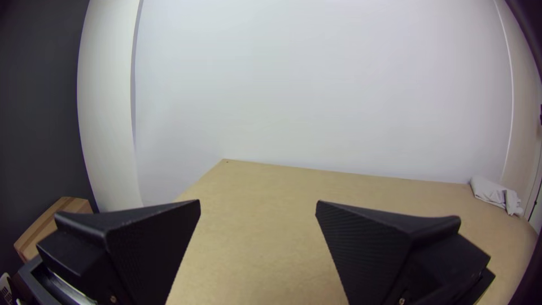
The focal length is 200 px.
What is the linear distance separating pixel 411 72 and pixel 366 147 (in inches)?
11.49

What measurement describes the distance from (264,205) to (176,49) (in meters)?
0.531

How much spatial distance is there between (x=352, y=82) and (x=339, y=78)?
0.041 metres

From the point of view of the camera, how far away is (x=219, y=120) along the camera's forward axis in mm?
566

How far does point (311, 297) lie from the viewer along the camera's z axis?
0.172 m

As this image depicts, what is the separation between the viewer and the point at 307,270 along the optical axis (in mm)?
214

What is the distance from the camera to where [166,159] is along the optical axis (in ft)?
2.103

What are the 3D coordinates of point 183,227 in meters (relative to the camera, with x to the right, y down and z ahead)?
(-0.036, 0.035, 0.084)

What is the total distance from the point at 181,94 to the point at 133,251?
591mm

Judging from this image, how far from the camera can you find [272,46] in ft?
1.561

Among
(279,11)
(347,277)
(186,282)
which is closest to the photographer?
(347,277)

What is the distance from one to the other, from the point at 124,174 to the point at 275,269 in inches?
31.25

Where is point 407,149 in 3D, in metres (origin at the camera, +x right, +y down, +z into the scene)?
(0.479, -0.016, 0.496)

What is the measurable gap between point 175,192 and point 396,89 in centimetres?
82.7

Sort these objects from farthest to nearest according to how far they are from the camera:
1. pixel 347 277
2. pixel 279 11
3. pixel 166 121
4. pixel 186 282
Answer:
pixel 166 121 → pixel 279 11 → pixel 186 282 → pixel 347 277

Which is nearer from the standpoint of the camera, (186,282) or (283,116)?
(186,282)

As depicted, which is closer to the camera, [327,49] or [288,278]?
[288,278]

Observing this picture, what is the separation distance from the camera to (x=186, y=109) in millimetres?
571

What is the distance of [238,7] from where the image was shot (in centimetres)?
44.8

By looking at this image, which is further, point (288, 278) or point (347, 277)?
point (288, 278)

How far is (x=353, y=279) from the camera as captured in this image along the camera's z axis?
2.51 inches

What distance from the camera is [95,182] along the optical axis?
2.611 ft

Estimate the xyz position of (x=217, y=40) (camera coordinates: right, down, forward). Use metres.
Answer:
(-0.121, -0.334, 0.490)
